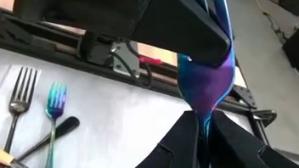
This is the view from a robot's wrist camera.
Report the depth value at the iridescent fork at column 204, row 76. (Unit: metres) 0.11 metres.
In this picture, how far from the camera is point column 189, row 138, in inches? 3 inches.
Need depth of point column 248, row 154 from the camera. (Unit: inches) 3 inches.
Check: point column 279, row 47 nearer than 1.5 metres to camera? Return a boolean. False
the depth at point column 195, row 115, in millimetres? 100 millimetres.
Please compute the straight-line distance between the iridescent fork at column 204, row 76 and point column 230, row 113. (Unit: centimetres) 52 centimetres.
